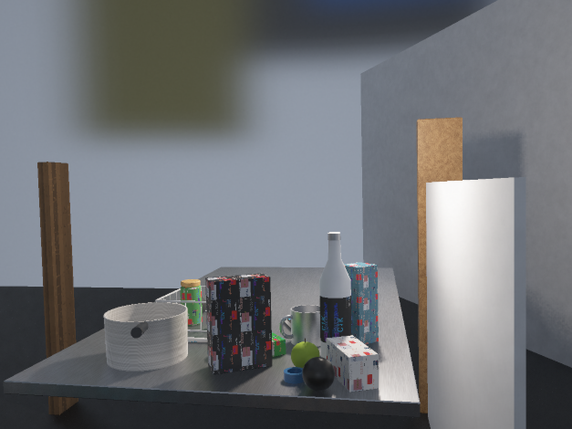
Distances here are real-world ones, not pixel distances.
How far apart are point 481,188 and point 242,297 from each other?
60.8 centimetres

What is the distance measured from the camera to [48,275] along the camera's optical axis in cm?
264.6

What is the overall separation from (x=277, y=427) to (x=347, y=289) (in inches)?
61.27

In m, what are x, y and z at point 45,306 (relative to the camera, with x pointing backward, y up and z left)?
(-2.660, -0.479, 1.255)

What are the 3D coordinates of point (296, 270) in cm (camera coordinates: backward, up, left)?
(-254.9, -28.0, -5.4)

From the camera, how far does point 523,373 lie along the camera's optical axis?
3.052 ft

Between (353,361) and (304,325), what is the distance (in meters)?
0.31

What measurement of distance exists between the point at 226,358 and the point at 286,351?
196 millimetres

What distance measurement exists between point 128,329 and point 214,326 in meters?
0.20

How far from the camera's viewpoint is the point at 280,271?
8.306ft

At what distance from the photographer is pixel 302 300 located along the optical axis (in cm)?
186.9

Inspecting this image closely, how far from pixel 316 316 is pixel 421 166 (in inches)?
57.48

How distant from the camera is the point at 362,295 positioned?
52.10 inches

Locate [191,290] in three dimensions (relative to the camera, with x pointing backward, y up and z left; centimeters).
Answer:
(-154.3, -23.1, 28.6)

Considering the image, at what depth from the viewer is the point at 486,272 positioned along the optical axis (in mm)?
1154

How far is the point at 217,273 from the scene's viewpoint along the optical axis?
2.52 m

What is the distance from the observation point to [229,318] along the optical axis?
1148 mm

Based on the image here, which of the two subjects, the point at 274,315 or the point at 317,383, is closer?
the point at 317,383

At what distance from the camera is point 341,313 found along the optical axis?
1.21 meters
